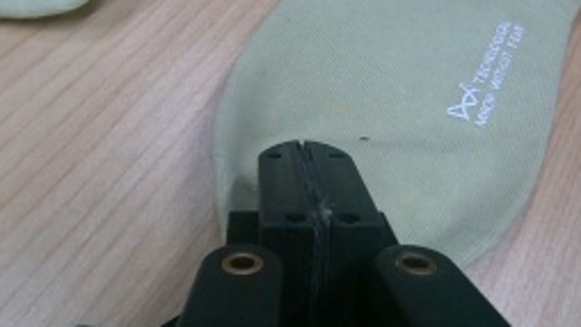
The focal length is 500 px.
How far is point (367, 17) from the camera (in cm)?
13.1
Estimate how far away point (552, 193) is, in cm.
12.1
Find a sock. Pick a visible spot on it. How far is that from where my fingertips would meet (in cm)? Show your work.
Where the fingertips would meet: pixel (299, 198), depth ≈ 11.2 cm
Sock: pixel (401, 60), depth ≈ 12.2 cm
Ahead = object depth - fingertip depth = 12.2 - 11.2 = 1.0 cm
Right of the fingertips ≈ 2.6 cm
Down from the fingertips ≈ -3.3 cm
Total distance = sqrt(ahead^2 + right^2 + down^2) = sqrt(1.0^2 + 2.6^2 + (-3.3)^2) = 4.3 cm
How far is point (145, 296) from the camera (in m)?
0.101
